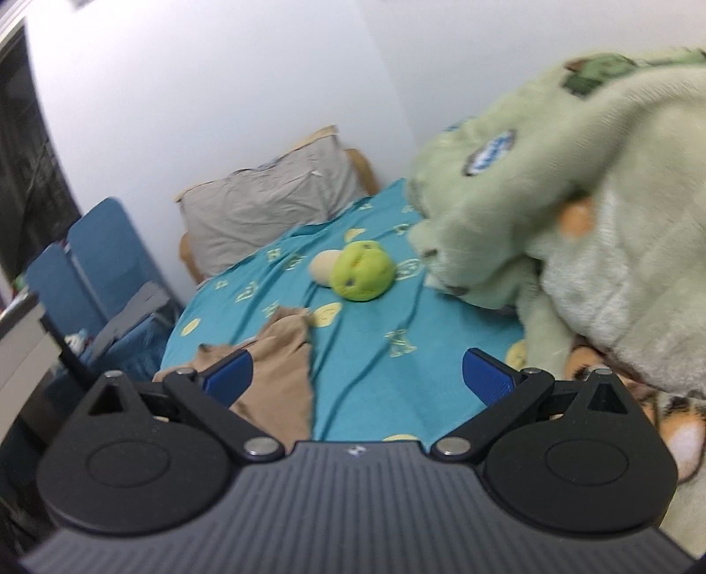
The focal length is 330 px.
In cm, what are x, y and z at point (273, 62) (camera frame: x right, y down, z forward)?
(-35.3, -86.6, 111.2)

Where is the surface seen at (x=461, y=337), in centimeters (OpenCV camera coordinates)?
(14.6, 9.1, 44.9)

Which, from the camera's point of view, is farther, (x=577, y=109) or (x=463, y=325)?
(x=463, y=325)

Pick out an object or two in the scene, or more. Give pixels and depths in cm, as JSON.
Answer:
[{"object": "grey pillow", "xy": [268, 207], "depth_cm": 111.2}, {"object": "large pale green plush toy", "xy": [595, 189], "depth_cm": 19.3}, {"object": "shirt", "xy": [277, 375], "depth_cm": 47.0}]

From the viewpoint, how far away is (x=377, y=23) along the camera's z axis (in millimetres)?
1008

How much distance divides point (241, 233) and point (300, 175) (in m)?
0.29

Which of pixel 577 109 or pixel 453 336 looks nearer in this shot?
pixel 577 109

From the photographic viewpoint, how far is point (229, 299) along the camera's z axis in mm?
869

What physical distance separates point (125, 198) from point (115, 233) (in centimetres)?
16.5

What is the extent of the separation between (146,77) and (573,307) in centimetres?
158.8

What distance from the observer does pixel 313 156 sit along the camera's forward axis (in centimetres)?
115.4

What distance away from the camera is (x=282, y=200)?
111.8 centimetres

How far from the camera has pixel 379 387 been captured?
0.42 m

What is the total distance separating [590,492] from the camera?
0.04m

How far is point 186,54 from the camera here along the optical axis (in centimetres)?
100.5

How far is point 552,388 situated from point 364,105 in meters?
1.40

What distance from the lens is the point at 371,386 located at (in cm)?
42.7

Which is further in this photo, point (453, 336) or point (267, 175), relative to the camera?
point (267, 175)
